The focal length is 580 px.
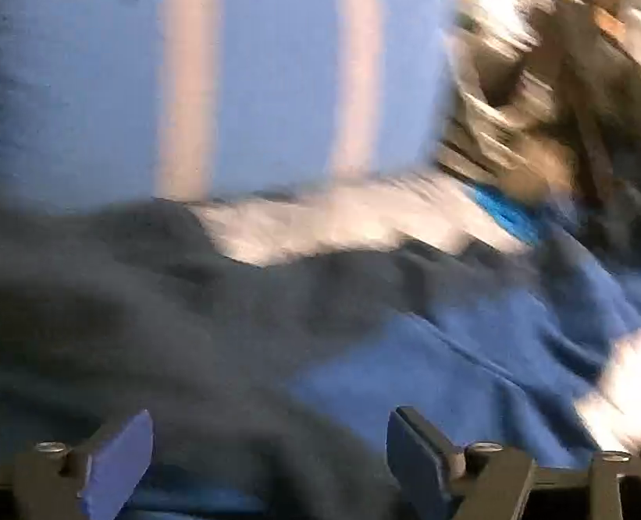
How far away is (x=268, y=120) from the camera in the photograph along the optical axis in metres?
0.54

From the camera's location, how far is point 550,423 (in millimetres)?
382

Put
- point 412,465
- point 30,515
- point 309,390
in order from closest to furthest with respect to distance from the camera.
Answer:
point 30,515, point 412,465, point 309,390

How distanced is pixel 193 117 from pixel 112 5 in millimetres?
124

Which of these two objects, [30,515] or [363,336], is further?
[363,336]

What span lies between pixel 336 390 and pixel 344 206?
0.897 feet

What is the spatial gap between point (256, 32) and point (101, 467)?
18.59 inches

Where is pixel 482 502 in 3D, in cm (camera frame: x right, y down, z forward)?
(2.5, 3.6, 7.9)

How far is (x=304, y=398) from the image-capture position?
1.162 feet

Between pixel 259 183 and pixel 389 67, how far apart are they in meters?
0.20

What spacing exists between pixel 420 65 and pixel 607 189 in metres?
0.27

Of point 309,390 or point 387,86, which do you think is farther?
point 387,86

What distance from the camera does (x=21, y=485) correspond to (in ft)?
0.25

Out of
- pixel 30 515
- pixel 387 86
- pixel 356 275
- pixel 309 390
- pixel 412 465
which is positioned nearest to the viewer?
pixel 30 515

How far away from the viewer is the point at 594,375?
1.466 ft

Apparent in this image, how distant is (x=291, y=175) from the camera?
581mm

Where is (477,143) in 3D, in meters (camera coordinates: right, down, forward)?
(0.200, -0.148, 0.704)

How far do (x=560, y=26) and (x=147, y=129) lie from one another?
560mm

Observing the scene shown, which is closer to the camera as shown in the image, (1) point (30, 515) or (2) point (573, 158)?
(1) point (30, 515)

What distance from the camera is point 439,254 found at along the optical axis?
0.49 meters

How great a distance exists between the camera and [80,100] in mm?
418

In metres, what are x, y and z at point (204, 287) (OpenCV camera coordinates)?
(-0.074, 0.017, 0.363)

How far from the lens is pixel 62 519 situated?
70mm
